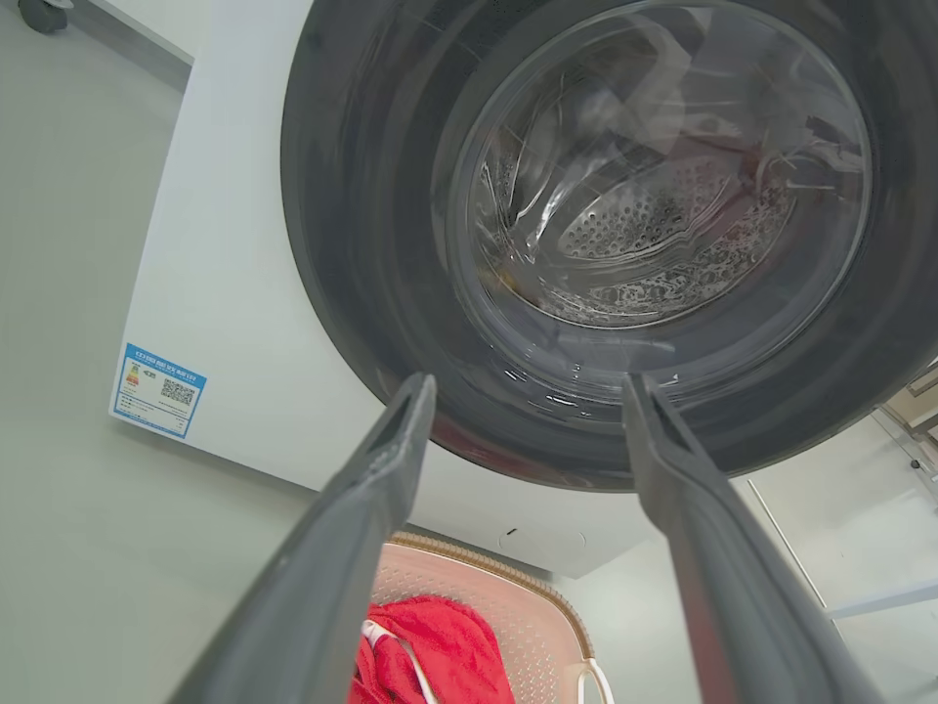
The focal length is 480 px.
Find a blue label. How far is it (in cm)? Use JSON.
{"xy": [156, 390], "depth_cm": 49.2}
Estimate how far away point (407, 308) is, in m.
0.382
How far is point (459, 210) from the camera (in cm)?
35.0
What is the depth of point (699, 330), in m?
0.439
